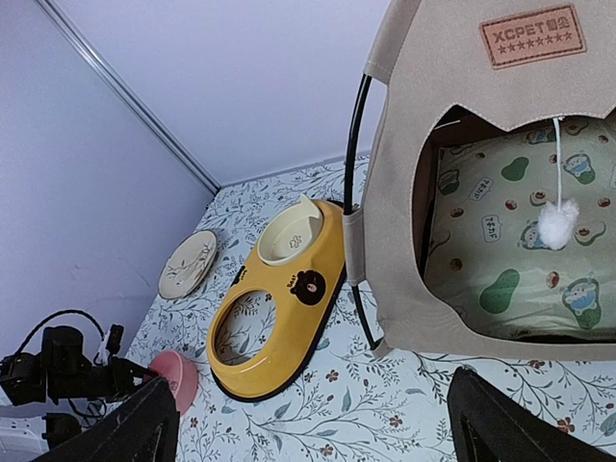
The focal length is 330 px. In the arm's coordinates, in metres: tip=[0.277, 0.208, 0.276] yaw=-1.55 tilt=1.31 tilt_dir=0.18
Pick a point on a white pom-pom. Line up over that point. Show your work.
White pom-pom: at (556, 223)
Going straight down, the gripper lands at: (456, 451)
Offset right in the image ≈ 0.147 m
Offset up in the image ≈ 0.122 m
Image right, in the arm's axes = (cos(yaw), sin(yaw)) = (cos(-1.55), sin(-1.55)) = (0.021, -1.000)
Image up, in the arm's axes = (-sin(yaw), cos(yaw)) = (1.000, 0.021)
Move = offset right × image right + offset up × image up = 0.147 × (0.021, -1.000) + 0.122 × (1.000, 0.021) = (0.125, -0.144) m
New position = tip + move = (0.277, 0.208) + (0.125, -0.144) = (0.402, 0.064) m
Distance to move = √(0.125² + (-0.144)²) = 0.191 m
Lined up to begin with (within 0.02 m)? 0.191 ≥ 0.02, so no
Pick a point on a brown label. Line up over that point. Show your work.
Brown label: at (549, 33)
Going straight down, the gripper lands at: (456, 451)
Offset right in the image ≈ 0.172 m
Offset up in the image ≈ 0.143 m
Image right, in the arm's axes = (cos(yaw), sin(yaw)) = (cos(-1.55), sin(-1.55)) = (0.021, -1.000)
Image up, in the arm's axes = (-sin(yaw), cos(yaw)) = (1.000, 0.021)
Move = offset right × image right + offset up × image up = 0.172 × (0.021, -1.000) + 0.143 × (1.000, 0.021) = (0.147, -0.169) m
New position = tip + move = (0.277, 0.208) + (0.147, -0.169) = (0.424, 0.039) m
Distance to move = √(0.147² + (-0.169)²) = 0.224 m
Lined up to begin with (within 0.02 m)? 0.224 ≥ 0.02, so no
